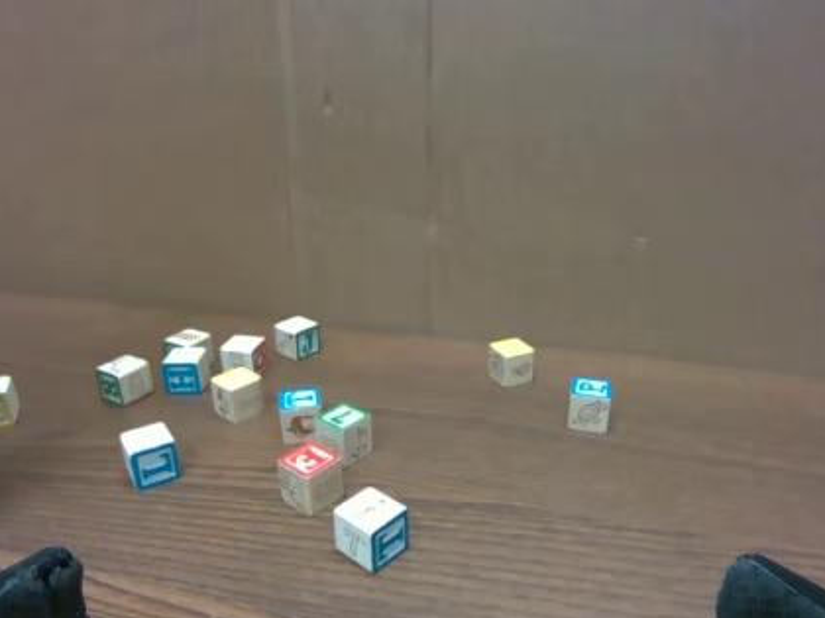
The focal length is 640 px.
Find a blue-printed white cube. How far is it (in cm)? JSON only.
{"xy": [150, 450], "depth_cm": 41.8}
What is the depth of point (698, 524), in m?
0.39
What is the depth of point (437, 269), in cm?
63.2
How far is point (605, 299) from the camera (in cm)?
59.4
